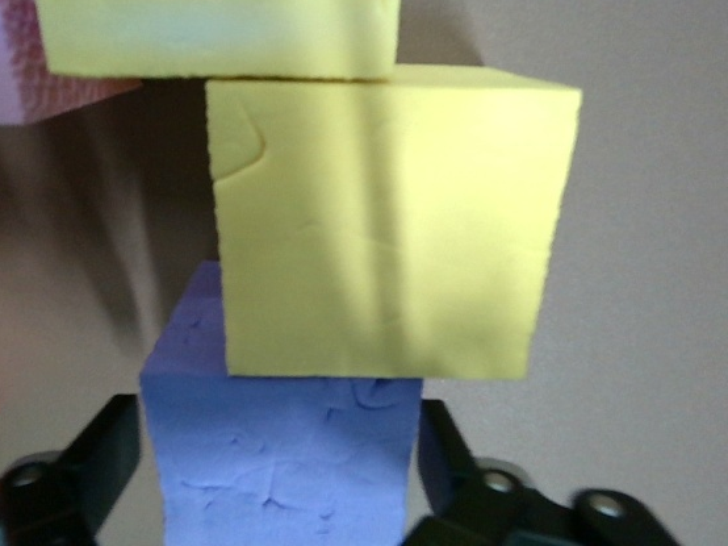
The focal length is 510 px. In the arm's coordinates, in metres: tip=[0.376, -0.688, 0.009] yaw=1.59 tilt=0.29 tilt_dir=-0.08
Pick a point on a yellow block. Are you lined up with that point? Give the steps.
Yellow block: pixel (386, 232)
Where the gripper would land: (279, 428)
Gap right in the picture ≈ 0.027 m
Gap up in the picture ≈ 0.085 m
Picture right, in the arm's axes = (cos(yaw), sin(yaw)) = (cos(1.59), sin(1.59)) = (-0.019, 1.000)
Picture up, in the arm's axes = (-sin(yaw), cos(yaw)) = (-1.000, -0.019)
Move = gap right × picture right + gap up × picture up = 0.027 × (-0.019, 1.000) + 0.085 × (-1.000, -0.019) = (-0.086, 0.025) m
Goal = tip + move = (0.376, -0.688) + (-0.086, 0.025) = (0.290, -0.663) m
Length of the move = √((-0.086)² + 0.025²) = 0.090 m
Lined up (within 0.02 m)? 0.090 ≥ 0.02, so no
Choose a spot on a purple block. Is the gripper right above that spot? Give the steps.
Purple block: pixel (283, 454)
Where the gripper would land: (279, 428)
Gap right in the picture ≈ 0.006 m
Gap up in the picture ≈ 0.029 m, ignoring height (the point only appears below the landing spot because of the viewpoint)
Picture right, in the arm's axes = (cos(yaw), sin(yaw)) = (cos(1.59), sin(1.59)) = (-0.019, 1.000)
Picture up, in the arm's axes = (-sin(yaw), cos(yaw)) = (-1.000, -0.019)
Move = gap right × picture right + gap up × picture up = 0.006 × (-0.019, 1.000) + 0.029 × (-1.000, -0.019) = (-0.029, 0.005) m
Goal = tip + move = (0.376, -0.688) + (-0.029, 0.005) = (0.347, -0.683) m
Length of the move = √((-0.029)² + 0.005²) = 0.029 m
Lined up (within 0.02 m)? 0.029 ≥ 0.02, so no
